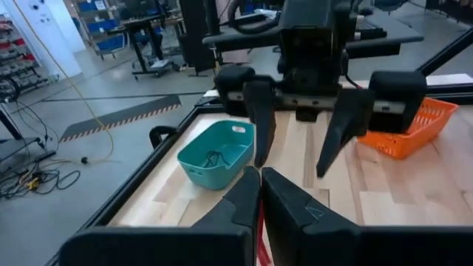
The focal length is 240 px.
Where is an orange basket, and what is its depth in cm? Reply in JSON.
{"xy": [397, 145], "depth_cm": 39.9}
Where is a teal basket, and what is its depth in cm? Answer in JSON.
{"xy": [224, 144], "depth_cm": 54.2}
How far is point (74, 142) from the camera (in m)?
2.81
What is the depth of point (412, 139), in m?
0.39
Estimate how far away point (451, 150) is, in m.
0.41
